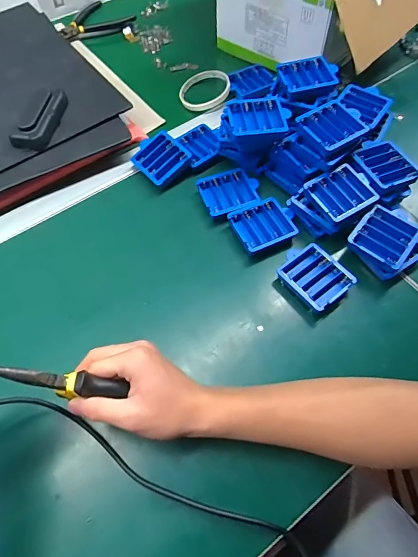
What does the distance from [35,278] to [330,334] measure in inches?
13.45

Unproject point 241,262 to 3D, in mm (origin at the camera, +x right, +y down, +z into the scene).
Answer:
(39, -20, 467)

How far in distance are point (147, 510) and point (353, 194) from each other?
400 mm

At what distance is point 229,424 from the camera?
33.8 cm

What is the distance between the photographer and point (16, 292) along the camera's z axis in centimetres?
43.4

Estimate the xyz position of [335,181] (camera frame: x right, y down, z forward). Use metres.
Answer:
(0.156, -0.120, 0.469)

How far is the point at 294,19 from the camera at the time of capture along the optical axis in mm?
550

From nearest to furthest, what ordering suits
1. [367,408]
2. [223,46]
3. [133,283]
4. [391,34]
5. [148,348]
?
[367,408]
[148,348]
[133,283]
[391,34]
[223,46]

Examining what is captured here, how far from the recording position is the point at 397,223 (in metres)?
0.45

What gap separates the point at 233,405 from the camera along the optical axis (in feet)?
1.11

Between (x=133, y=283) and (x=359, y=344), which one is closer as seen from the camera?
(x=359, y=344)

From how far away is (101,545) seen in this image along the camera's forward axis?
0.34m

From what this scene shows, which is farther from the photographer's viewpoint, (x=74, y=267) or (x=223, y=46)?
(x=223, y=46)

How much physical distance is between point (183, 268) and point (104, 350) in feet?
0.46

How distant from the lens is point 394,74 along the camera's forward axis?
654mm

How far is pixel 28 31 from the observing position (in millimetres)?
627

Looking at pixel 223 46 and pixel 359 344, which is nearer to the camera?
pixel 359 344

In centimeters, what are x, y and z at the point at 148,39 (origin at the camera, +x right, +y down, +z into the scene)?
(-11.2, -44.4, 69.3)

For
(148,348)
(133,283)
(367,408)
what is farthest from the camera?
(133,283)

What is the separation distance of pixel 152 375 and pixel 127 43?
646 millimetres

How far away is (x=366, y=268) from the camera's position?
46.2 cm

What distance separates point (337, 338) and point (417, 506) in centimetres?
62.1

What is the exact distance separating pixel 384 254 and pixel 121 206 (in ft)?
1.07
